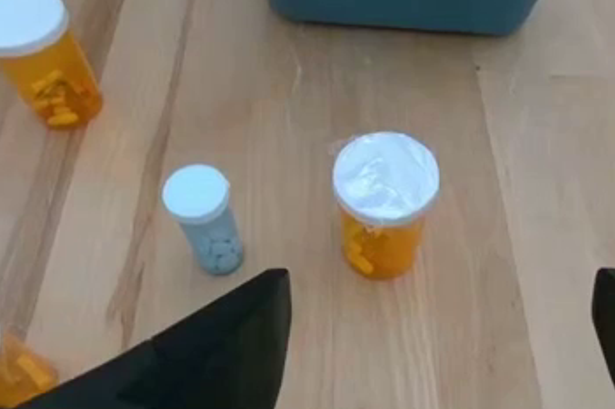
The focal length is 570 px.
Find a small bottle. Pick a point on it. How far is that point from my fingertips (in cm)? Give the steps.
Where the fingertips would meet: at (440, 288), depth ≈ 10.9 cm
Small bottle: at (197, 188), depth ≈ 23.5 cm
Ahead = object depth - fingertip depth = 23.5 - 10.9 = 12.6 cm
Right of the fingertips ≈ -8.8 cm
Down from the fingertips ≈ -2.0 cm
Distance = √(ahead² + right² + down²) = √(12.6² + (-8.8)² + (-2.0)²) = 15.5 cm
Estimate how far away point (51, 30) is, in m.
0.28
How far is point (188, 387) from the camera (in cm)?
6.4
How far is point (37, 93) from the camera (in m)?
0.30
